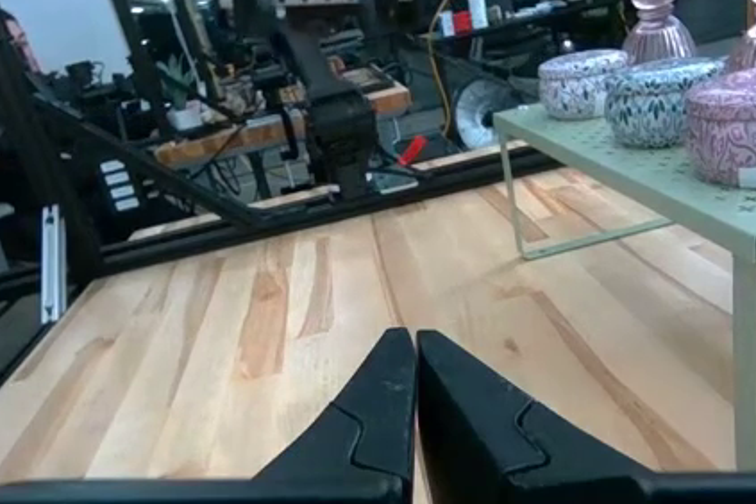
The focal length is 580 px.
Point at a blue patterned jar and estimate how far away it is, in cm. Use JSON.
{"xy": [647, 88], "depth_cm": 30.6}
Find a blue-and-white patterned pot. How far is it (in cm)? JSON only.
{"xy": [572, 75], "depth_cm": 40.5}
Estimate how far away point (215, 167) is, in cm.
179.2
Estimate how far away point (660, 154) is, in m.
0.308
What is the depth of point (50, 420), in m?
0.462
